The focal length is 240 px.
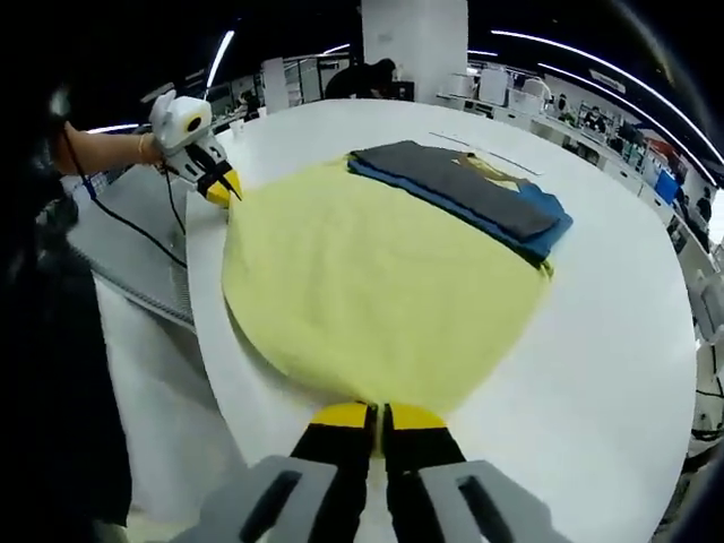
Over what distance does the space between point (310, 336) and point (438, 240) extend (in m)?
0.142

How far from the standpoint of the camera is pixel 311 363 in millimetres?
131

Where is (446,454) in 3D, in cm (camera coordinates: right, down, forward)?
(2.5, 5.5, 6.5)

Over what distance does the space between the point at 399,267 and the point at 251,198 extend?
241 millimetres

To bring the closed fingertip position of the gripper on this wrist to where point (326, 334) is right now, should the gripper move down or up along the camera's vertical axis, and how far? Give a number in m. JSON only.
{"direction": "up", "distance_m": 0.028}

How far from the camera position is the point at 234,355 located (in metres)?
0.149

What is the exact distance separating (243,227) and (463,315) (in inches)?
9.21

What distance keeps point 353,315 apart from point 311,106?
1598 millimetres

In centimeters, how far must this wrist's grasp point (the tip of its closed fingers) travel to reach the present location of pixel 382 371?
1.2

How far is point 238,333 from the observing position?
0.523ft

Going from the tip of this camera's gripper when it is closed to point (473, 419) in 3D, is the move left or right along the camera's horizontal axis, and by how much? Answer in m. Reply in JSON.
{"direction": "right", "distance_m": 0.046}

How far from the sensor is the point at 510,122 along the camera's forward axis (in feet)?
5.057

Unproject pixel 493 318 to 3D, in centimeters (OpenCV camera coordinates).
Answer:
(8.6, 2.0, 15.6)

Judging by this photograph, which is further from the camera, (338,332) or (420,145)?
(420,145)

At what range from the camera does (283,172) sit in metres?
0.350

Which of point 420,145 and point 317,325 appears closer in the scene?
point 317,325

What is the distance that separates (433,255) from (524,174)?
32.4cm

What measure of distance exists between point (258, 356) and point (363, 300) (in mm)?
83

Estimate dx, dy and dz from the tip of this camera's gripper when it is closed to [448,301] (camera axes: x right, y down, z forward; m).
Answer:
(0.041, -0.048, 0.035)

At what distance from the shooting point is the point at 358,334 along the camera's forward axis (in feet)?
0.480

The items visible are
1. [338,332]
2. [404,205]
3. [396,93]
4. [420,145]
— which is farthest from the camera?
[396,93]

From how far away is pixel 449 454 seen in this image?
0.064 metres

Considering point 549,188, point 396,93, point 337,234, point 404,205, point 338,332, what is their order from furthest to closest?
1. point 396,93
2. point 549,188
3. point 404,205
4. point 337,234
5. point 338,332

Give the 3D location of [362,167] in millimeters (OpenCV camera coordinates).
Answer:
(-17, -183, 321)

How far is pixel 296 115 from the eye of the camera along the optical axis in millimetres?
901

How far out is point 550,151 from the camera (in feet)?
1.688

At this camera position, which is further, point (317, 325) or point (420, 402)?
point (317, 325)
